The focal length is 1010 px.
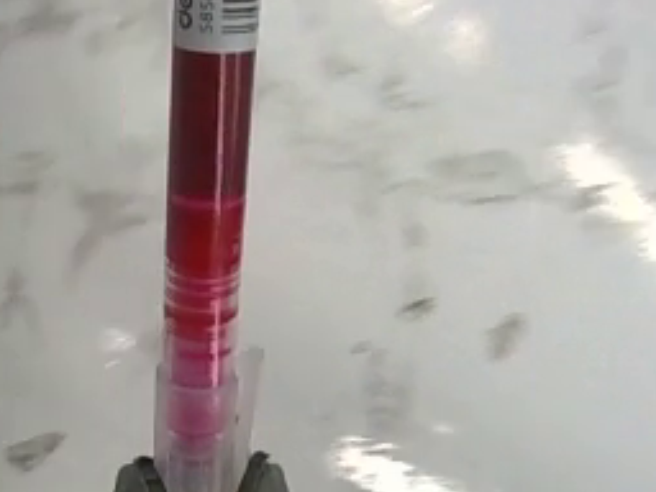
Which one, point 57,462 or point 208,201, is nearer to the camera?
point 208,201

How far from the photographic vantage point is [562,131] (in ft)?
0.700

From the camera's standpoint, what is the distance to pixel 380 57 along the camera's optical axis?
18.9 cm

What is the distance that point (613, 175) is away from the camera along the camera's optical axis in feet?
0.732

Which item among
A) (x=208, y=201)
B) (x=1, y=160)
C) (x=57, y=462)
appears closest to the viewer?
(x=208, y=201)

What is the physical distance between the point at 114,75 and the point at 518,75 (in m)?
0.081

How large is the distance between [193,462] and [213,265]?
0.029 meters

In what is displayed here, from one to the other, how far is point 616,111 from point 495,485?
0.088m

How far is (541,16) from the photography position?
202 mm

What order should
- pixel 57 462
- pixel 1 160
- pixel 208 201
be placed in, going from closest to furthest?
pixel 208 201, pixel 1 160, pixel 57 462

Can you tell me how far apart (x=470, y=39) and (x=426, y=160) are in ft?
0.077

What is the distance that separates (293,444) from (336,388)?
0.049 ft

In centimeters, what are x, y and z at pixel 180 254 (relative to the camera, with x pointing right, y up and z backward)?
(-1.8, -0.1, -12.0)

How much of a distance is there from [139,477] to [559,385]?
131 millimetres

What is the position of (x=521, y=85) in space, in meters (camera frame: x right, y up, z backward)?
(0.037, 0.031, -0.205)

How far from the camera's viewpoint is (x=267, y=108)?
182 mm

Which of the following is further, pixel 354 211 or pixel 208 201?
pixel 354 211

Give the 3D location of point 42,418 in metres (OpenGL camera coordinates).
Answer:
(-0.053, -0.032, -0.181)

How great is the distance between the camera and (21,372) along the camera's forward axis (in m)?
0.176

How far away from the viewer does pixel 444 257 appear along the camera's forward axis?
0.689 ft

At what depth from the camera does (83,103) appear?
0.167 meters

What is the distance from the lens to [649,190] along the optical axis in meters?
0.229
